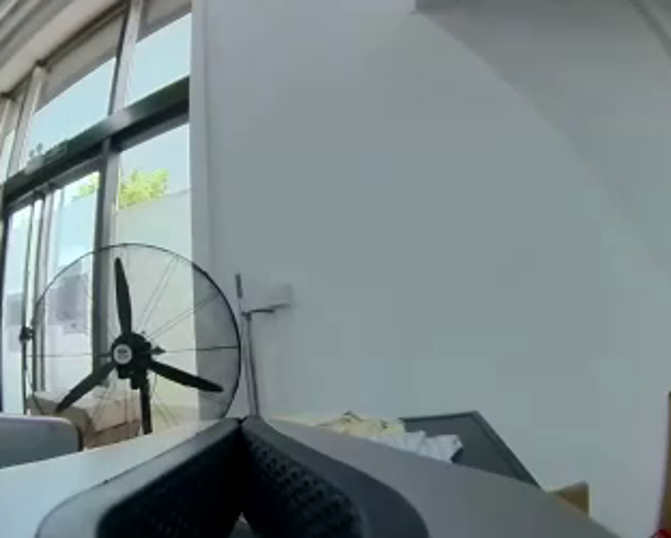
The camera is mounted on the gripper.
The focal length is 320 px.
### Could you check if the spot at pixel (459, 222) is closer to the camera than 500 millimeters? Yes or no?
no

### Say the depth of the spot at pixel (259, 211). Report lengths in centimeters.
roughly 120.9 centimeters

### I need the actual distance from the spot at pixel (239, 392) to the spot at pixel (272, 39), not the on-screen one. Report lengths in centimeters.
roughly 155.0 centimeters

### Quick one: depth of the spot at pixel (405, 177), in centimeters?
roughly 113.6 centimeters

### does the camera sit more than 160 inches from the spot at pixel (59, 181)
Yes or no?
no

